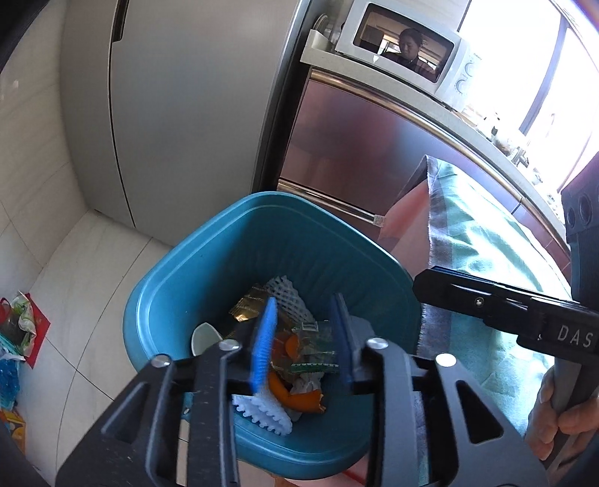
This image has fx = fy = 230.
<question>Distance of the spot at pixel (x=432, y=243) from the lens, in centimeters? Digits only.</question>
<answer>18.5</answer>
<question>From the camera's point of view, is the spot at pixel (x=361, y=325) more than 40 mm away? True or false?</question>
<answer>True.</answer>
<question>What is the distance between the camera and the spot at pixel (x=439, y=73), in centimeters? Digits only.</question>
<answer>45.2</answer>
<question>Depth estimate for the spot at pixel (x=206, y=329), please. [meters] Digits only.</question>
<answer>0.237</answer>
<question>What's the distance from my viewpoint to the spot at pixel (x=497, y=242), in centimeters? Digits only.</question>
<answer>19.6</answer>
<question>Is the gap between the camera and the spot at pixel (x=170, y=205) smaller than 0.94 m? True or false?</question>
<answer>True.</answer>
